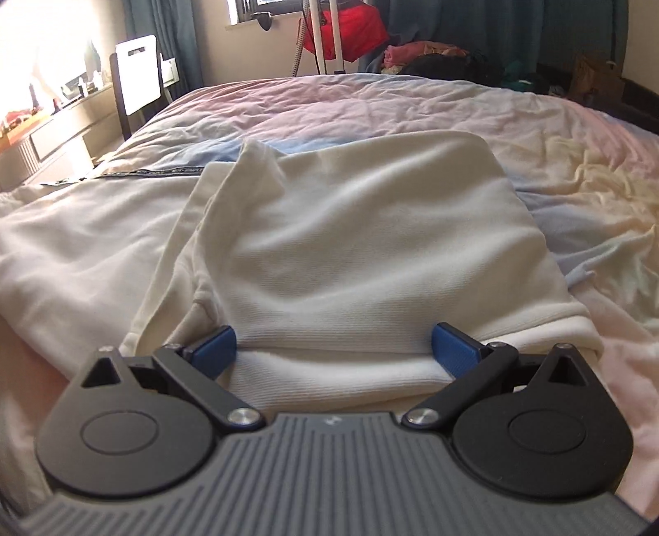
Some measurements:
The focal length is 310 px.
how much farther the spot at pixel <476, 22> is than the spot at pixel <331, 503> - 41.8 inches
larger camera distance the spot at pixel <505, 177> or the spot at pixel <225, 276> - the spot at pixel <505, 177>
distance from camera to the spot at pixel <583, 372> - 2.4 inches
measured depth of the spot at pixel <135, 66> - 38.5 inches
